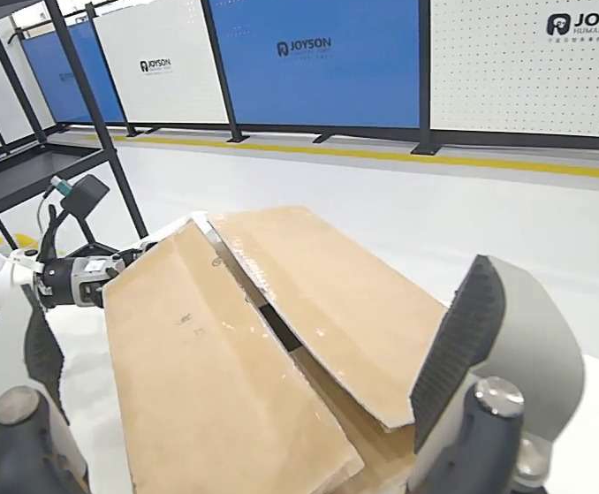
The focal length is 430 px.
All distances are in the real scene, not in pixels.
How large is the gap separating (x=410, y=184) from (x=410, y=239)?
50.9 cm

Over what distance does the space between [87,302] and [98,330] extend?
17.9 centimetres

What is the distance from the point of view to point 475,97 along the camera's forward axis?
2.254 meters

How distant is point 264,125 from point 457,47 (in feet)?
4.419

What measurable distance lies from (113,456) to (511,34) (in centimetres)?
230.2

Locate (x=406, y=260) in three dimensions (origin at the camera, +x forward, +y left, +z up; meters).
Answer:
(1.614, -0.376, -0.073)

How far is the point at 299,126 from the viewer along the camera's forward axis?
2.855 meters

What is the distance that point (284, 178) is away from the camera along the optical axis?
2.434m

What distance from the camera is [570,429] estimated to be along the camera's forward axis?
1.302ft

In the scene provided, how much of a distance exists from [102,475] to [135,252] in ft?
0.830

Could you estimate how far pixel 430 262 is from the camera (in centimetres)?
158.6

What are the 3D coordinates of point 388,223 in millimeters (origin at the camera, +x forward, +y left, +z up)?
(1854, -355, 73)

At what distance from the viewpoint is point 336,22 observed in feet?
7.659

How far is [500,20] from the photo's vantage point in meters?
2.006

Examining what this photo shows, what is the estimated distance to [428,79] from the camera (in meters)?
2.288

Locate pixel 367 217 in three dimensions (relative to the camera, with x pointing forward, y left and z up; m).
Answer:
(1.918, -0.274, 0.098)

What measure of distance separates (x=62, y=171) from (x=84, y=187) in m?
0.550

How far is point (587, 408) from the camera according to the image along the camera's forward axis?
1.351 feet
